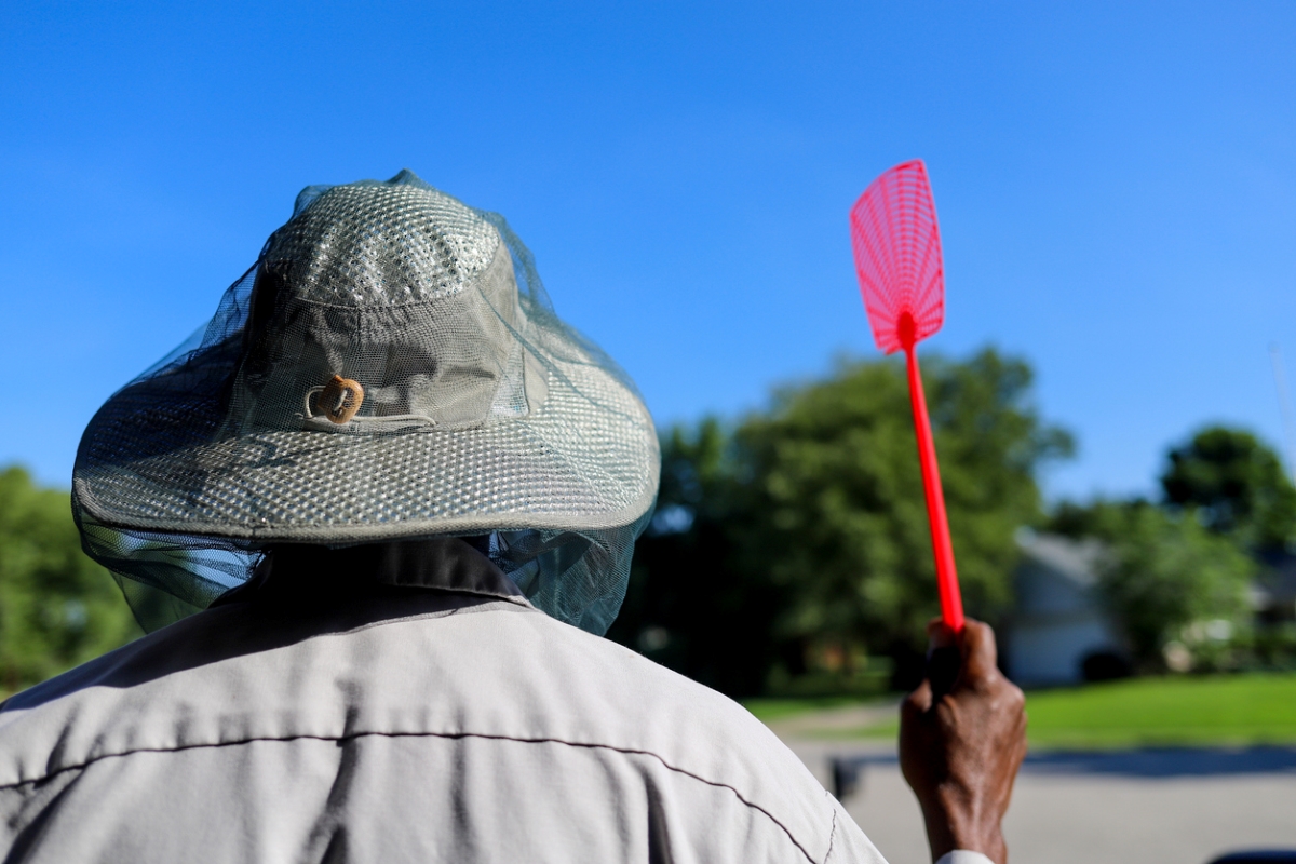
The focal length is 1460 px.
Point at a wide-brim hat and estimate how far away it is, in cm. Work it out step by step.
Location: (374, 394)
Edges: (89, 430), (622, 374)
Apparent size = √((622 - 89)² + (430 - 374)²) = 536 px
Physical size ≈ 32.0 cm
Distance from the camera = focal length · physical size / apparent size = 1460 · 32.0 / 536 = 87.2 cm
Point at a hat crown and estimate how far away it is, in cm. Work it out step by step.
Location: (380, 245)
Edges: (266, 253), (499, 240)
Apparent size = √((499 - 266)² + (253 - 240)²) = 233 px
Physical size ≈ 14.1 cm
Distance from the camera = focal length · physical size / apparent size = 1460 · 14.1 / 233 = 88.4 cm
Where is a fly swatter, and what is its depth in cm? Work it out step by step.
Location: (908, 319)
Edges: (889, 171), (955, 630)
Apparent size = √((955 - 889)² + (630 - 171)²) = 464 px
Physical size ≈ 38.2 cm
Distance from the camera = focal length · physical size / apparent size = 1460 · 38.2 / 464 = 120.2 cm
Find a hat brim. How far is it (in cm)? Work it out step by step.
Location: (378, 473)
Edges: (72, 483), (659, 457)
Apparent size = √((659 - 72)² + (483 - 457)²) = 588 px
Physical size ≈ 34.0 cm
Distance from the camera = focal length · physical size / apparent size = 1460 · 34.0 / 588 = 84.4 cm
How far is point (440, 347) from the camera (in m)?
0.87
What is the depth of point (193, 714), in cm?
77.8
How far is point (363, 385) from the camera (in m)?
0.86
